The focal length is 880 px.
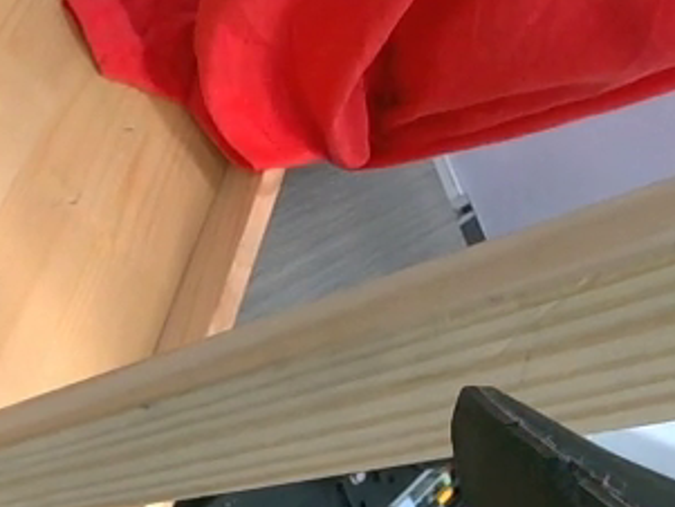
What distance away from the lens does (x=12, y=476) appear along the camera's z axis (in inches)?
10.80

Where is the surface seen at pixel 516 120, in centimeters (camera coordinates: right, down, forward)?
(10.0, -7.5, 51.6)

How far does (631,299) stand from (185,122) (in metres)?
0.47

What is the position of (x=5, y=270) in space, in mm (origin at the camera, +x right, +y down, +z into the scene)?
(-176, 9, 450)

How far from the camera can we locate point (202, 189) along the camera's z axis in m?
0.58

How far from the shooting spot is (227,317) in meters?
0.51

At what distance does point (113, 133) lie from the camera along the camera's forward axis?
536 millimetres

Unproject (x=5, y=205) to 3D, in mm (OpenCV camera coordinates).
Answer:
(-180, -26, 461)

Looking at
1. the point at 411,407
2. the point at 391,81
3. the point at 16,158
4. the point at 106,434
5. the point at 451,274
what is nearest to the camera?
the point at 451,274

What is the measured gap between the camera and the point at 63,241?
1.591ft

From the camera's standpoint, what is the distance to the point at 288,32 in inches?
20.29

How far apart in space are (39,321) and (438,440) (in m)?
0.32

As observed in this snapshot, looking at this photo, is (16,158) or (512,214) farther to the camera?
(512,214)

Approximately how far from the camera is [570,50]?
46.0 cm

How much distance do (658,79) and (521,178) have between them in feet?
1.49

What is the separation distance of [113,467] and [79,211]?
0.915 feet

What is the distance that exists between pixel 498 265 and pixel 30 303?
14.08 inches

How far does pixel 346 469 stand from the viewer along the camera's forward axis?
0.709ft

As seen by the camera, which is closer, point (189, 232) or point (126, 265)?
point (126, 265)

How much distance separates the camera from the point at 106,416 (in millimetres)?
225

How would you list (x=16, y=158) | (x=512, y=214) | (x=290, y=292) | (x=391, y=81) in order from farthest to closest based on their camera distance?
(x=512, y=214), (x=290, y=292), (x=391, y=81), (x=16, y=158)

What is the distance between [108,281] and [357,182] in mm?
288

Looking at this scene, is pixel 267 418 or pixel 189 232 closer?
pixel 267 418
